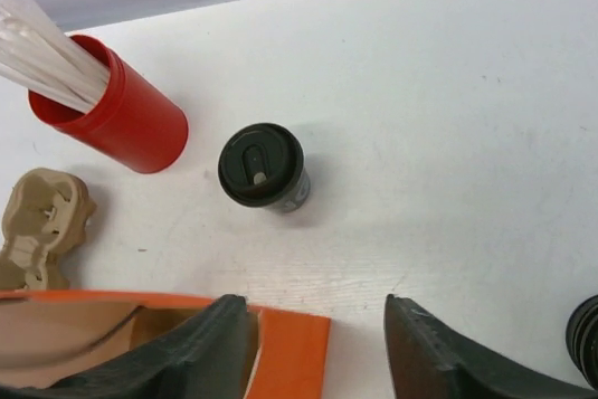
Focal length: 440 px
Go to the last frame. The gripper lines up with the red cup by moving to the left.
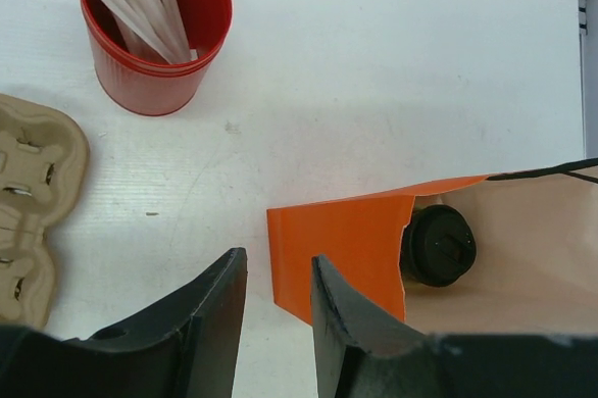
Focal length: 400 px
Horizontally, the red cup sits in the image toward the left.
